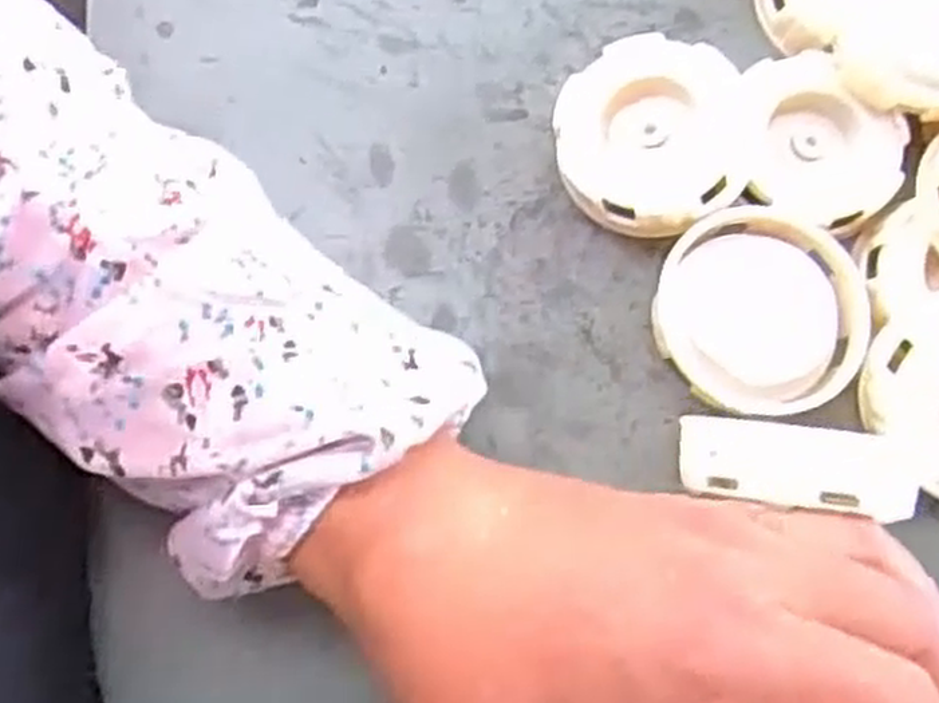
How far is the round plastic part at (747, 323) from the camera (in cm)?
32.6
